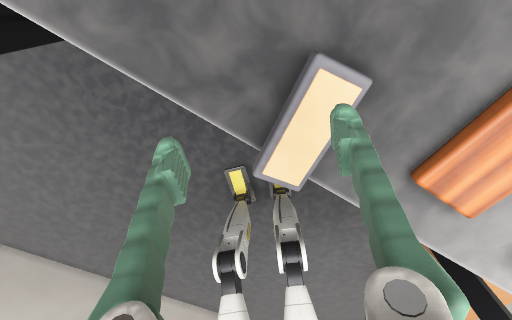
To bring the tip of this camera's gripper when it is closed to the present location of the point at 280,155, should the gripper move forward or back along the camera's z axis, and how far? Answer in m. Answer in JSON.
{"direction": "forward", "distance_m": 0.086}

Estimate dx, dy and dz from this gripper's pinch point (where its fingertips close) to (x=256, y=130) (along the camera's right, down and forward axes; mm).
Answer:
(0, -20, 98)

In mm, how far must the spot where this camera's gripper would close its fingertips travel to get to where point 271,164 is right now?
95

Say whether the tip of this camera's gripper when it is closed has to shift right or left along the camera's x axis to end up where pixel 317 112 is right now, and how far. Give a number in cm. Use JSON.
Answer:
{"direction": "right", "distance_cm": 5.7}

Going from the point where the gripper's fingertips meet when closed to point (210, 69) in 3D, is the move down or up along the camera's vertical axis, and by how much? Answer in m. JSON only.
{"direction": "up", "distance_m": 0.073}

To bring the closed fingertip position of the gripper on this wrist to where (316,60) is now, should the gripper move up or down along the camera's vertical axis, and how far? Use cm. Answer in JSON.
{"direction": "up", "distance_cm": 7.3}

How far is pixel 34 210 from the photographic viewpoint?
1358 mm

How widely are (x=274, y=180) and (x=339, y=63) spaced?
13.4 centimetres

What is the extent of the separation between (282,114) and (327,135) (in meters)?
0.049

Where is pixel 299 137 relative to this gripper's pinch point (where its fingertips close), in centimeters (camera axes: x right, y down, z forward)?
(4.3, -1.0, 7.6)

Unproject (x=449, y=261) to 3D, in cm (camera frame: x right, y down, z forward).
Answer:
(69.1, 36.3, 91.3)

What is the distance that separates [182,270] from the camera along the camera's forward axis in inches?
65.05

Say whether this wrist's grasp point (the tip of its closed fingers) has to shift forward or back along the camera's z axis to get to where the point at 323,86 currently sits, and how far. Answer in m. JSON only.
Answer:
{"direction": "forward", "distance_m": 0.049}

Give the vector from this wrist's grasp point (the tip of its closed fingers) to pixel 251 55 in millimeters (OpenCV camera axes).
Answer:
(-4, -84, 58)

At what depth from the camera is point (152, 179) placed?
142 millimetres

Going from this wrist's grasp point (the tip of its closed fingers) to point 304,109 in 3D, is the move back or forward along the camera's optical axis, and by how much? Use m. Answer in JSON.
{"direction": "forward", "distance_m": 0.060}

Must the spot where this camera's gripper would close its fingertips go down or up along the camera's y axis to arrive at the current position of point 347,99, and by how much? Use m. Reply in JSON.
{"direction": "up", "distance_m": 0.043}

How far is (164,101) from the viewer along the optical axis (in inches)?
41.56

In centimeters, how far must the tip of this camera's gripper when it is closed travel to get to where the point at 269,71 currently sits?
9.8

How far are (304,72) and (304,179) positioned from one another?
114 millimetres
